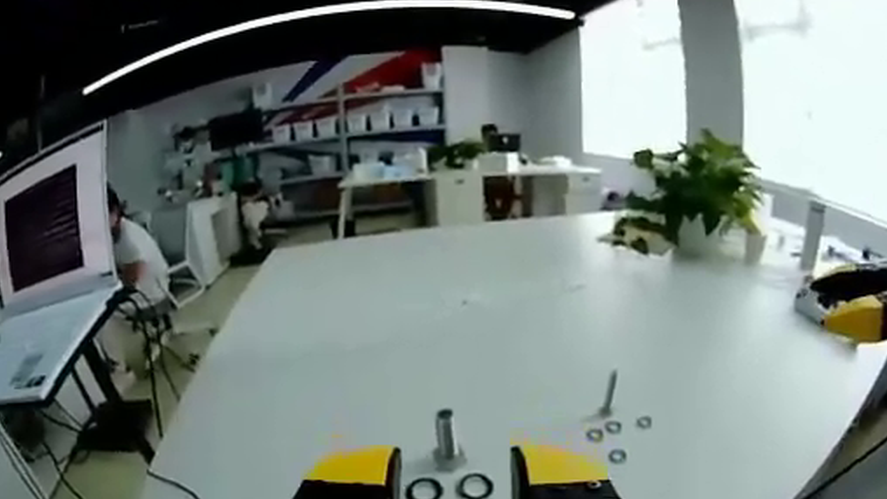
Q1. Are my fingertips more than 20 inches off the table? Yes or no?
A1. no

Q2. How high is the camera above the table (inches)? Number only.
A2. 11.6

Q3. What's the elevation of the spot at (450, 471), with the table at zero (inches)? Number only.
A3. 0.0

